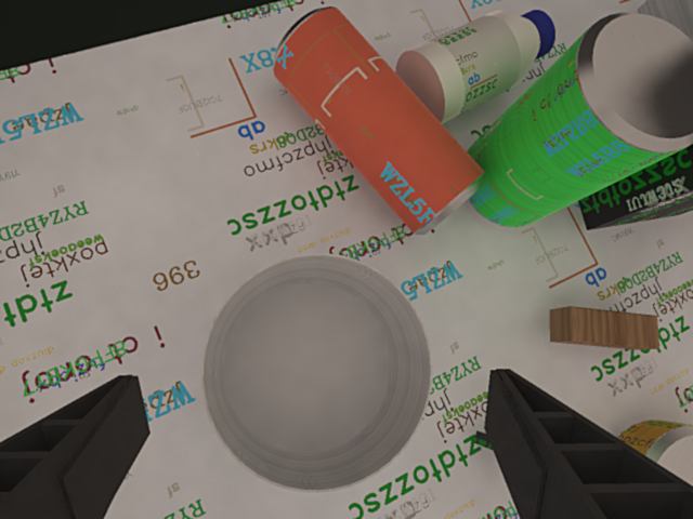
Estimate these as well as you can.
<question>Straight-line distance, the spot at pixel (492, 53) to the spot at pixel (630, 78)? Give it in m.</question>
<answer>0.10</answer>
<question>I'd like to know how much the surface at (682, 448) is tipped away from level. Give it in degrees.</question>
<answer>0</answer>
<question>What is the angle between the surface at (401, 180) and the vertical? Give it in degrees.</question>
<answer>37</answer>
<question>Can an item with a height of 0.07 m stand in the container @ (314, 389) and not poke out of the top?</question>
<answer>Nope.</answer>
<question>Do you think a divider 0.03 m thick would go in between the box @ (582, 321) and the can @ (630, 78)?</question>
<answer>Yep.</answer>
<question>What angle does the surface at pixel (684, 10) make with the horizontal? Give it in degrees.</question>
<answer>90</answer>
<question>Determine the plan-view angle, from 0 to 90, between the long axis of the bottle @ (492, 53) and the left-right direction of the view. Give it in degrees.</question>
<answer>32</answer>
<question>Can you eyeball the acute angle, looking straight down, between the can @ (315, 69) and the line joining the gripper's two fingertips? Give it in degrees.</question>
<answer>49</answer>
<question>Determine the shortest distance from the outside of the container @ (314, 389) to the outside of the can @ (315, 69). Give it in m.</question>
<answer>0.04</answer>
